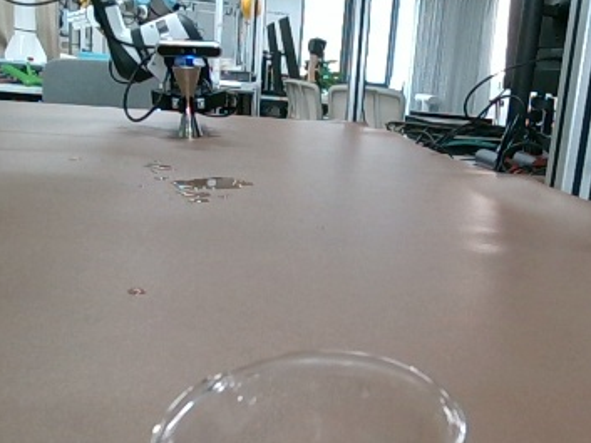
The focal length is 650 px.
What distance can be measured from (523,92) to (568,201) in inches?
22.99

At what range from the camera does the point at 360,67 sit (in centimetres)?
180.4

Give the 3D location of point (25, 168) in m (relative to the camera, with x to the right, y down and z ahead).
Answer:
(-0.282, -0.056, 0.722)

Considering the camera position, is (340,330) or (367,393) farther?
(340,330)

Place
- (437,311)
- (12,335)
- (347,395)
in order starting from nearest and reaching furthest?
1. (347,395)
2. (12,335)
3. (437,311)

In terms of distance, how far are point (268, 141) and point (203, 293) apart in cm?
85.6

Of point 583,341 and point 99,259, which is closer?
point 583,341

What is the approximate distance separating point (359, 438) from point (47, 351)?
0.173 meters

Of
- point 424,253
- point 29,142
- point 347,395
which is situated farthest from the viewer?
point 29,142

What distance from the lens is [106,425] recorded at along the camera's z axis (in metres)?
0.222

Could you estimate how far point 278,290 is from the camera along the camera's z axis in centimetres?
36.8

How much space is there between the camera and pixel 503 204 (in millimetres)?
688

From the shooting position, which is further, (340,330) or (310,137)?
(310,137)

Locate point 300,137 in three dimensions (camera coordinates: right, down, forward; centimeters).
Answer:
(1.3, -16.3, 127.8)

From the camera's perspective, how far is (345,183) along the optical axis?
0.770 meters

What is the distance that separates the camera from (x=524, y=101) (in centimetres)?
125.6

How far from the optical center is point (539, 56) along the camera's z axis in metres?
1.288

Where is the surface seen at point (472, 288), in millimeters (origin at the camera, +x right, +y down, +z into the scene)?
(110, 41, 389)

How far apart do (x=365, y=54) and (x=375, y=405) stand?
1731 millimetres

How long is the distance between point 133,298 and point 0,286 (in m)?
0.067

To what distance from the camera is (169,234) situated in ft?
1.558

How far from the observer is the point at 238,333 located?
0.304 metres

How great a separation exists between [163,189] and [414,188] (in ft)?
0.947
